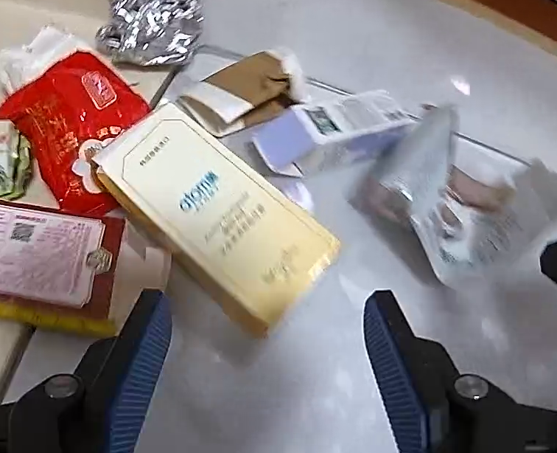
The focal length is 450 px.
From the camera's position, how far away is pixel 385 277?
29.7 cm

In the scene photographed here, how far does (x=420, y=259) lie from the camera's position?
1.021ft

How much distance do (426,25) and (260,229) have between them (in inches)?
9.11

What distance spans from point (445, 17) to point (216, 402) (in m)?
0.318

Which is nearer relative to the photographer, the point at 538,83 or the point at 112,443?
the point at 112,443

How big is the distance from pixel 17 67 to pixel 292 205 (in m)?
0.221

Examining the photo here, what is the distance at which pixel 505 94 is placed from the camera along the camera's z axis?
0.356 meters

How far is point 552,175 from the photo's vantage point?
288 mm

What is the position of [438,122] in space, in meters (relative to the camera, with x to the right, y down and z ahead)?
(0.116, -0.073, 0.308)

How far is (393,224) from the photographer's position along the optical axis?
0.323 m

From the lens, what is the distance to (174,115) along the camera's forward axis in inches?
9.15

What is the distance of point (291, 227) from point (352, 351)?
0.305ft

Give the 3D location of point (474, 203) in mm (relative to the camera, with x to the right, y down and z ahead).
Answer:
(160, -16, 350)

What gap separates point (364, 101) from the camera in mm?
339

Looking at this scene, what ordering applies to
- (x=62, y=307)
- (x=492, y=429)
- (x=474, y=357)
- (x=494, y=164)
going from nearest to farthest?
(x=492, y=429), (x=62, y=307), (x=474, y=357), (x=494, y=164)

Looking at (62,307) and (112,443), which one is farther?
(62,307)

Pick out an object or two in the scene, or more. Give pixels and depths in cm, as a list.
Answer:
- white-lilac box (333, 137): 31.1 cm
- cream-yellow box (219, 218): 21.9 cm
- brown torn carton (244, 89): 32.5 cm
- red packet (75, 126): 24.9 cm
- red-and-pink box (12, 255): 20.9 cm
- orange-brown skirting (535, 7): 28.8 cm

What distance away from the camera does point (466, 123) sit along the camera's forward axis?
389 millimetres
